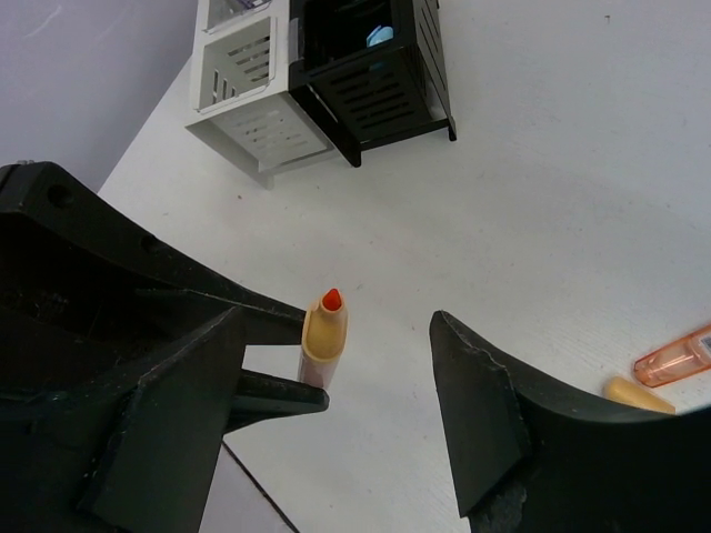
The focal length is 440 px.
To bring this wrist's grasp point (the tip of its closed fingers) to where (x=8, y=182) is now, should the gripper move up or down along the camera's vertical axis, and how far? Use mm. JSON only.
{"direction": "up", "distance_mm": 44}

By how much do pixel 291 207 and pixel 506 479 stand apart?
1.388 feet

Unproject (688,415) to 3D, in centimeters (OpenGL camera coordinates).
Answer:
(3.2, -1.4, -4.1)

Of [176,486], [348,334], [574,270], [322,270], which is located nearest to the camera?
[176,486]

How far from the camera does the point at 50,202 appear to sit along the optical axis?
13.1 centimetres

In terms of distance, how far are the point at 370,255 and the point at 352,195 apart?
0.232ft

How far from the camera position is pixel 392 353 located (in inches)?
15.13

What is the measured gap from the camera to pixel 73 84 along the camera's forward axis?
1.936 feet

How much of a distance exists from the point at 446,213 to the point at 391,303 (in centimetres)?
9.7

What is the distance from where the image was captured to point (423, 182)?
1.374 feet

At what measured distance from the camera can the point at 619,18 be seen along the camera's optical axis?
1.253 ft

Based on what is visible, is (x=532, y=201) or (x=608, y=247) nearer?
(x=608, y=247)

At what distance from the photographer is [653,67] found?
0.358 meters

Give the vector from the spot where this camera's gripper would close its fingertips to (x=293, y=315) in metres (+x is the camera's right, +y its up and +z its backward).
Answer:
(-0.019, -0.001, -0.026)

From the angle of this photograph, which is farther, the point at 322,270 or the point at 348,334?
the point at 322,270

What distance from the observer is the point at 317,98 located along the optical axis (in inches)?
14.61

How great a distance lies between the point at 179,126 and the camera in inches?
23.73

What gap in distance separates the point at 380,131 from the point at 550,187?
0.533 ft

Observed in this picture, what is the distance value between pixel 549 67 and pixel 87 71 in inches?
23.24

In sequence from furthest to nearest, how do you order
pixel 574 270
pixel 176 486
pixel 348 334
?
pixel 348 334
pixel 574 270
pixel 176 486

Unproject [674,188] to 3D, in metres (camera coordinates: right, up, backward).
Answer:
(0.243, 0.065, -0.327)

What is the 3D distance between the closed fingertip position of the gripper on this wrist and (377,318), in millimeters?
253

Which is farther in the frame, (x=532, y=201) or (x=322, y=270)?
(x=322, y=270)

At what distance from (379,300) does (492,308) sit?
4.00 inches

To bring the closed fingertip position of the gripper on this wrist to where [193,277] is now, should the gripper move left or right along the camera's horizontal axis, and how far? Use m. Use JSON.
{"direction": "left", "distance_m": 0.054}

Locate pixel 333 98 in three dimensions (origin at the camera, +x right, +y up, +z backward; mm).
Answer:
(-19, 148, -366)

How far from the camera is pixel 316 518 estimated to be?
0.371 meters
